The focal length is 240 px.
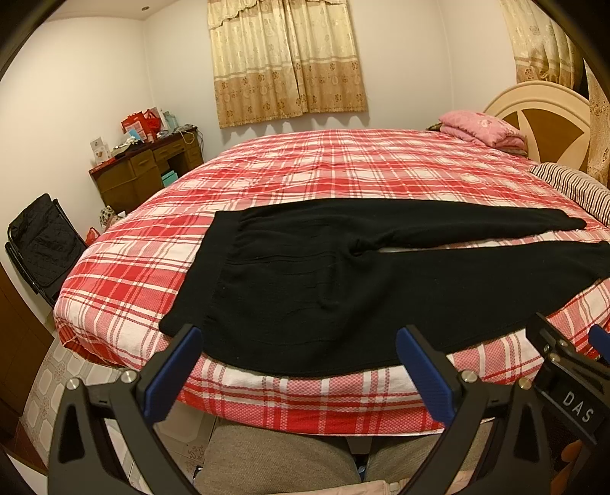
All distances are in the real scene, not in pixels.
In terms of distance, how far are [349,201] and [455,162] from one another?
552mm

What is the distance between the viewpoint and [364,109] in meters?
1.852

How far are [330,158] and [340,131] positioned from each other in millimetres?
714

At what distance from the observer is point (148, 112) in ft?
5.593

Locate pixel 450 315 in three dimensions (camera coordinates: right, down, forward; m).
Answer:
(0.160, 0.059, 0.204)

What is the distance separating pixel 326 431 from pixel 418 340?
17.3cm

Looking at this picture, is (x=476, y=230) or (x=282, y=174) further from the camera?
(x=282, y=174)

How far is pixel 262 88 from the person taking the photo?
1.825 metres

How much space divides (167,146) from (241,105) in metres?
0.846

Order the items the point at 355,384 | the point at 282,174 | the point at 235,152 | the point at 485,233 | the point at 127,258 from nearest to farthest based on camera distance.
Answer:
the point at 355,384 → the point at 485,233 → the point at 127,258 → the point at 282,174 → the point at 235,152

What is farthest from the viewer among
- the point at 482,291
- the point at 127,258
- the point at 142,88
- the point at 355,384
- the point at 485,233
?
the point at 142,88

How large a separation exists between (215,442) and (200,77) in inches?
113.66

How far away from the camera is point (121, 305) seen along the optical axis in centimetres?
25.6

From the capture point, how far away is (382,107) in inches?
72.40

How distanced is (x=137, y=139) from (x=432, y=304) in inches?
96.06

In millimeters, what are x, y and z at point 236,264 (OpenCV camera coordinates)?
(-83, 7, 309)

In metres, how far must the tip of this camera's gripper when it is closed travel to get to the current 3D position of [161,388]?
0.084

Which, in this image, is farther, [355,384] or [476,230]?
[476,230]

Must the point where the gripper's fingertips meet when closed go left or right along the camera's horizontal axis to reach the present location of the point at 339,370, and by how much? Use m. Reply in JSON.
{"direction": "right", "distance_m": 0.037}

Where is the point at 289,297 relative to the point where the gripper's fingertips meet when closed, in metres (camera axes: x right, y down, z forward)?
(-0.010, 0.008, 0.129)

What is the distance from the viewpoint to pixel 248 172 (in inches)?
26.39

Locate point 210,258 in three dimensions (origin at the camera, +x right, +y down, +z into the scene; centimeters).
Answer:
(-12.6, -0.1, 31.9)

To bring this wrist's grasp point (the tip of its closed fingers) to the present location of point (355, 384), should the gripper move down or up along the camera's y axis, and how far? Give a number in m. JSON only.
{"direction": "down", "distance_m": 0.079}

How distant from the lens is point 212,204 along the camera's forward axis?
1.605 feet

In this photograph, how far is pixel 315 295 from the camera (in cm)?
25.5

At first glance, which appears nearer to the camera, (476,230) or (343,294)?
(343,294)

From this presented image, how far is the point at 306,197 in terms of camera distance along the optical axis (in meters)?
0.458
